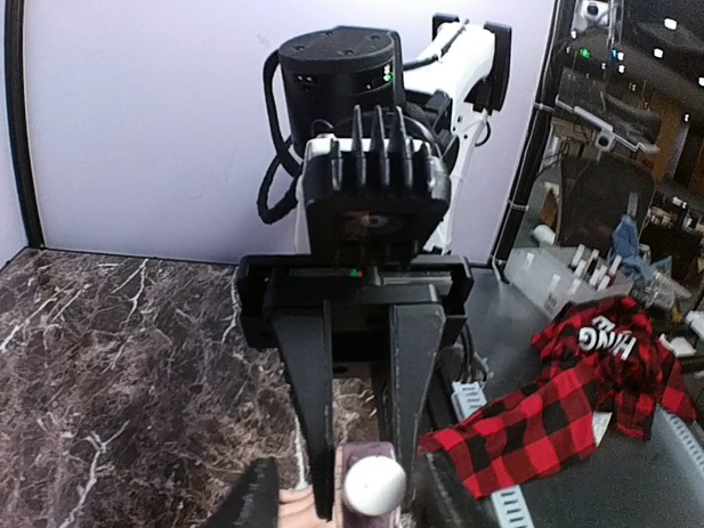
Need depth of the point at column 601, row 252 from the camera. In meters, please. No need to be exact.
1.35 m
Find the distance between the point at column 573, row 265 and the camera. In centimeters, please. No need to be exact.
80 cm
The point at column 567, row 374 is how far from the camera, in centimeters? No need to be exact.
45 cm
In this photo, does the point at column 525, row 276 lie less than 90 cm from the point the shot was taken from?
yes
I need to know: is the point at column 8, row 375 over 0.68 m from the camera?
no
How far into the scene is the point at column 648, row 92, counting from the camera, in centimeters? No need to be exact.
322 cm
